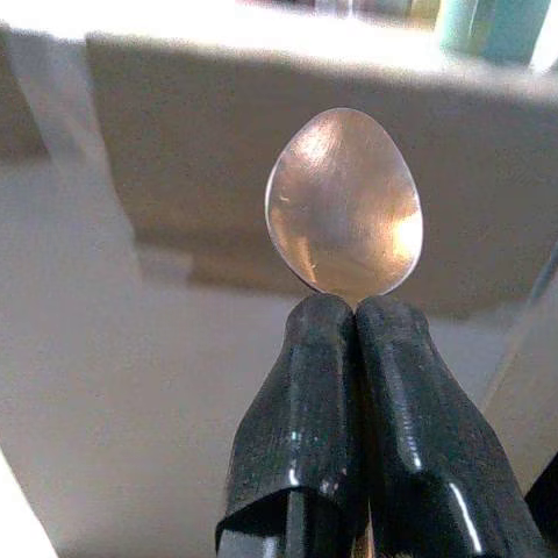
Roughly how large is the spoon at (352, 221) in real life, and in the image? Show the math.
Physical size ≈ 5.1 cm
Opposite edges: (295, 135), (395, 286)
Size in the image = √((395 - 295)² + (286 - 135)²) = 181 px
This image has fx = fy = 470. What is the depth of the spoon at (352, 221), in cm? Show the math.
Depth = focal length × physical size / size in the image = 470 × 5.1 / 181 = 13.2 cm
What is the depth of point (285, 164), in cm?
13.2
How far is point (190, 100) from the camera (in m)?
0.273
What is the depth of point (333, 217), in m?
0.128
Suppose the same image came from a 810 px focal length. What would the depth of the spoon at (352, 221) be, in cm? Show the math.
Depth = focal length × physical size / size in the image = 810 × 5.1 / 181 = 22.8 cm
